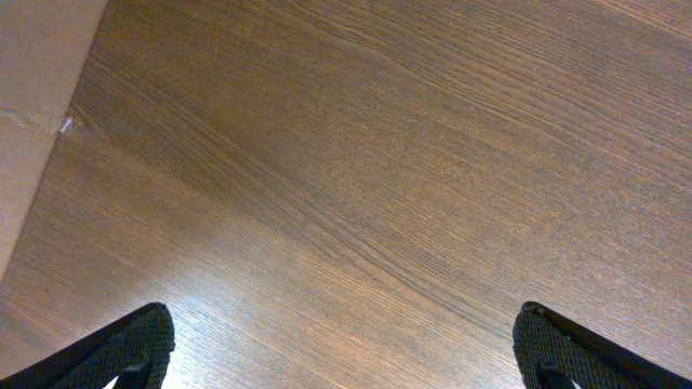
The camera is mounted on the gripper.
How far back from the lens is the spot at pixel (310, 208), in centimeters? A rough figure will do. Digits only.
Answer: 31
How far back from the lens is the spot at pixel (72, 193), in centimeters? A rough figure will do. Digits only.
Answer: 35
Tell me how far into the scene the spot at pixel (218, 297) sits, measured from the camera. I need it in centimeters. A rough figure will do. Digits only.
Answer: 33
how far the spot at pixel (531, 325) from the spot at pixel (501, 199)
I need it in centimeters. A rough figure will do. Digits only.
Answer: 22
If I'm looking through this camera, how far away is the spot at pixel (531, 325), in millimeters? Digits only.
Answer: 87
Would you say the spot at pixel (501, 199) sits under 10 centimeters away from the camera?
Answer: no
